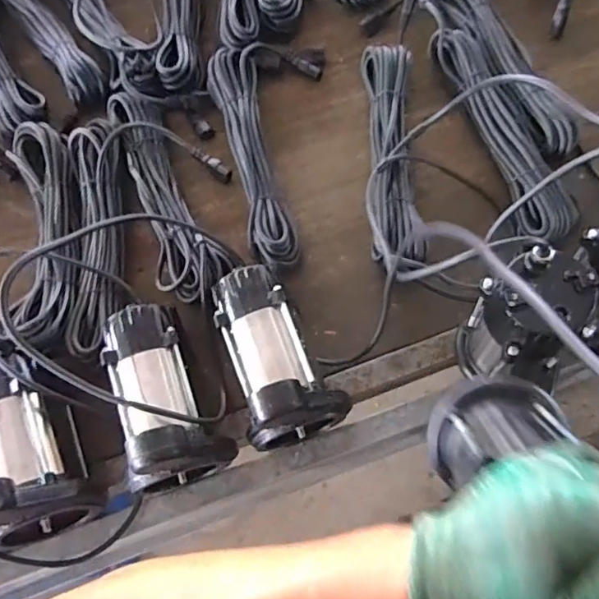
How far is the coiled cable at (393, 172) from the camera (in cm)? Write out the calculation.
Opposite edges: (386, 44), (405, 267)
Real span ~ 30.7 cm
Span in pixels = sqrt((405 - 386)**2 + (267 - 44)**2) = 224 px
Focal length ~ 530 px
Distance = focal length * real span / span in pixels = 530 * 30.7 / 224 = 72.6 cm
